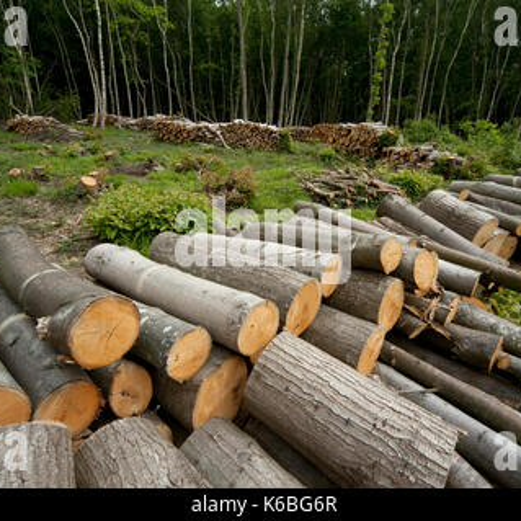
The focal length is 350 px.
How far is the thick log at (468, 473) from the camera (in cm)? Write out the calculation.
Edge pixels: (446, 485), (493, 485)
Real size ≈ 26.6 cm
Size in pixels = 493 − 446 = 47 px
Distance = focal length × real size ÷ size in pixels = 350 × 26.6 ÷ 47 = 198.1 cm
